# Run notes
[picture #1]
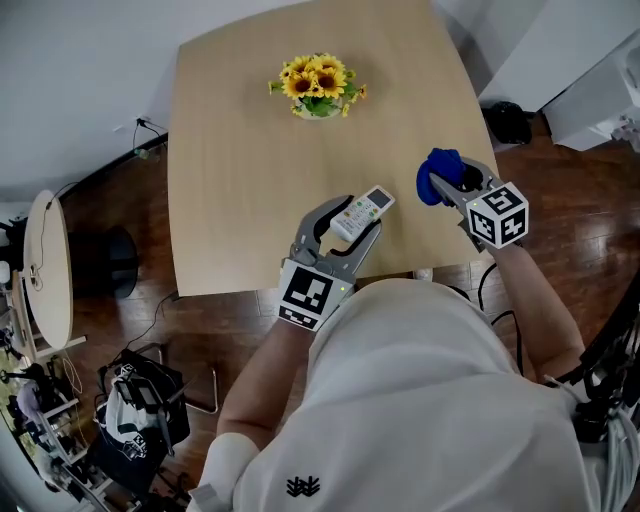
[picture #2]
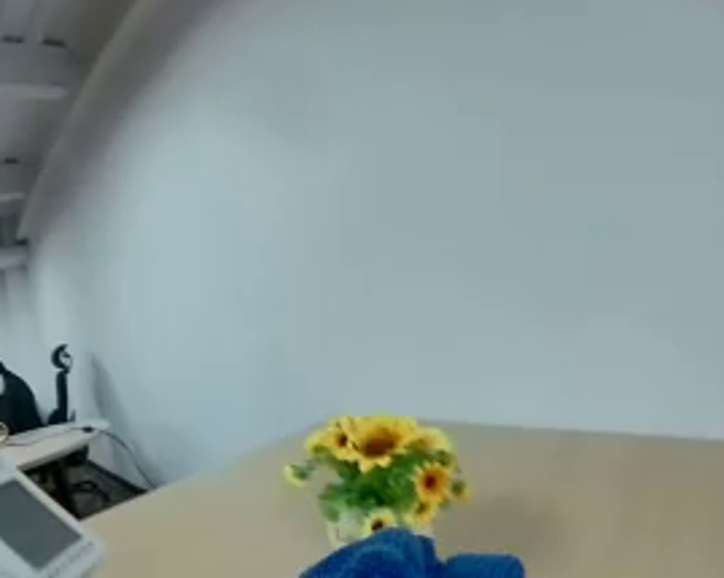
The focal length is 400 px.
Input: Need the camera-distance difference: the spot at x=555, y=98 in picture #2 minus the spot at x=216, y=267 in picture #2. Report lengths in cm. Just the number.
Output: -67
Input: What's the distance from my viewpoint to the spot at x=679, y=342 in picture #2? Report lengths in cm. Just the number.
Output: 60
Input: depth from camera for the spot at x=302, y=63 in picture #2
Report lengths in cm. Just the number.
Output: 111
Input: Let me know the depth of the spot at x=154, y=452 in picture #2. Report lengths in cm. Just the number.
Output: 194
